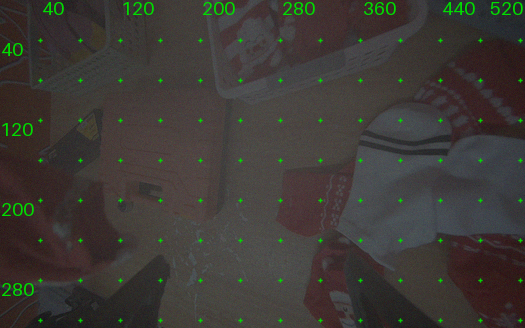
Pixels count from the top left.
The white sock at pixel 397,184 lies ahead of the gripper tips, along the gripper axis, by 4.1 in.
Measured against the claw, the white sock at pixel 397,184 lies right.
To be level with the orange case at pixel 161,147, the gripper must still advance 8.4 in.
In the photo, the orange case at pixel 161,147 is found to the left of the gripper.
